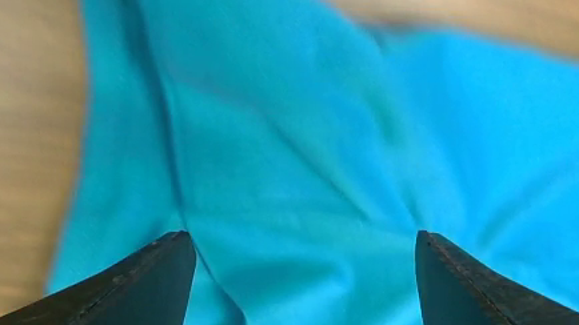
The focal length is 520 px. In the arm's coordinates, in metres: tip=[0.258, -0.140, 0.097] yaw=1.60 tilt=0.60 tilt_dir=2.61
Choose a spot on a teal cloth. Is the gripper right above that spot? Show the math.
Teal cloth: at (283, 131)
Spot straight below the gripper: (241, 154)
Offset right in the picture ≈ 0.018 m
Offset up in the picture ≈ 0.008 m
Picture right, in the arm's axes = (cos(yaw), sin(yaw)) = (cos(1.60), sin(1.60)) = (-0.029, 1.000)
Picture up, in the arm's axes = (-sin(yaw), cos(yaw)) = (-1.000, -0.029)
Move = offset right * picture right + offset up * picture up = 0.018 * (-0.029, 1.000) + 0.008 * (-1.000, -0.029) = (-0.009, 0.018) m
New position = tip + move = (0.258, -0.140) + (-0.009, 0.018) = (0.249, -0.122) m
Length of the move = sqrt((-0.009)^2 + 0.018^2) = 0.02012 m
Lined up (within 0.02 m)? 0.02012 >= 0.02, so no
